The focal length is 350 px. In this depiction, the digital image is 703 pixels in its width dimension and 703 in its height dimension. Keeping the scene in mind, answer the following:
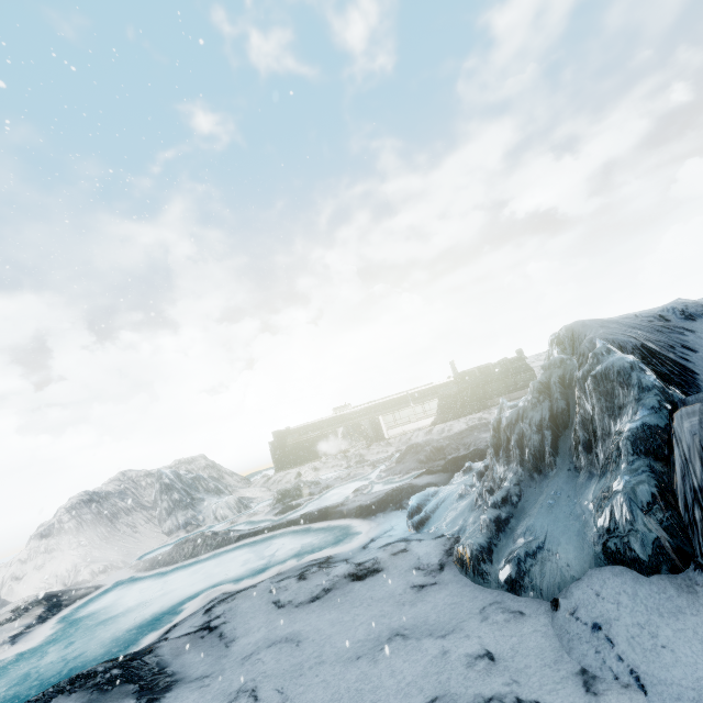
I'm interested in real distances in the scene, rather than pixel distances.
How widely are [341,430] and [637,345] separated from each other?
35294mm

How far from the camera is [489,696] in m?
4.88

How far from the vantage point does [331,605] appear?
8969 millimetres

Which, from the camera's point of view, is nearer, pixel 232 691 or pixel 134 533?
pixel 232 691

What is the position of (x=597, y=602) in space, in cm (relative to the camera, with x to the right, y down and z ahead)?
(395, 404, 566)

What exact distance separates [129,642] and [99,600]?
25.4 ft

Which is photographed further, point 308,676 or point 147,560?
point 147,560

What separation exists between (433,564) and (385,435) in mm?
32386

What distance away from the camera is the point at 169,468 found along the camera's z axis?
118 feet

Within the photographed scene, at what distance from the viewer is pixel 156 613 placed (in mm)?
13227

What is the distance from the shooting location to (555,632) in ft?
19.1

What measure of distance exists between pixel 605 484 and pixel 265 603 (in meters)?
9.35

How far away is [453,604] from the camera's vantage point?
7539 millimetres

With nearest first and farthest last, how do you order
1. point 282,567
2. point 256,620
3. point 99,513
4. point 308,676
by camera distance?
point 308,676 < point 256,620 < point 282,567 < point 99,513

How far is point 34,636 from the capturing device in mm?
14047

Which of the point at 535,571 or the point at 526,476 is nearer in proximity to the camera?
the point at 535,571

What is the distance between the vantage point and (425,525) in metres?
12.2

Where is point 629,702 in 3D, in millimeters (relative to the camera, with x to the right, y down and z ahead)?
(3370, 4247, 4254)

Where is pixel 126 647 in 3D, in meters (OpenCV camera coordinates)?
(-7.09, 9.34, 11.09)

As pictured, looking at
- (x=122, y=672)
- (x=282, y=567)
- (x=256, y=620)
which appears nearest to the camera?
(x=122, y=672)

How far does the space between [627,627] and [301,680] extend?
18.1ft

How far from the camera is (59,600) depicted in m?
17.1

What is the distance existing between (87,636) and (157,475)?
1989cm
